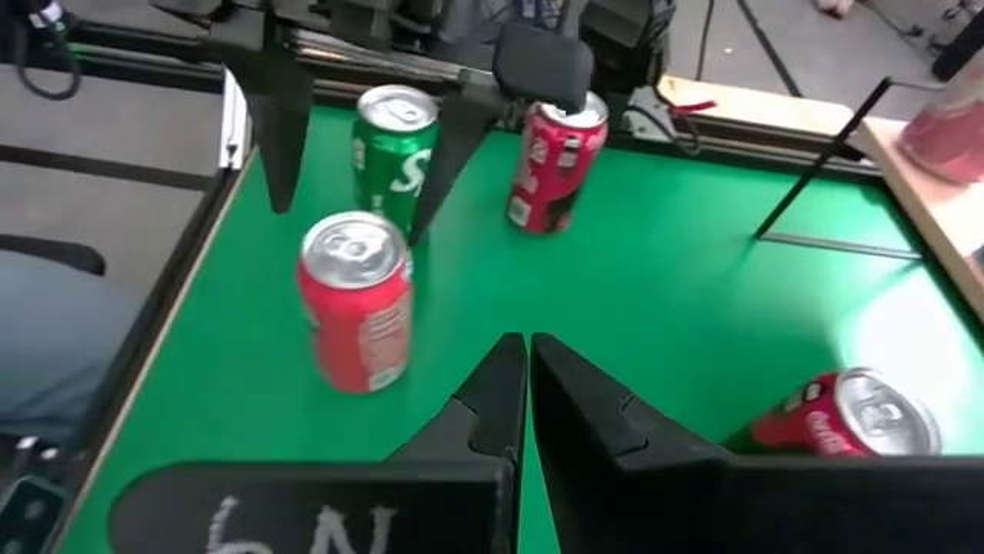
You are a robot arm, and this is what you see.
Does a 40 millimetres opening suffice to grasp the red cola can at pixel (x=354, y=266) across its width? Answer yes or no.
no
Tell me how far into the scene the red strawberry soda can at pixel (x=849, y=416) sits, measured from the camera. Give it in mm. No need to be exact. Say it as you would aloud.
two hundred fifty-six millimetres
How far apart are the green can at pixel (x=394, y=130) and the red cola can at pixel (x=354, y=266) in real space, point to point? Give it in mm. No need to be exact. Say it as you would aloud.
one hundred twenty millimetres
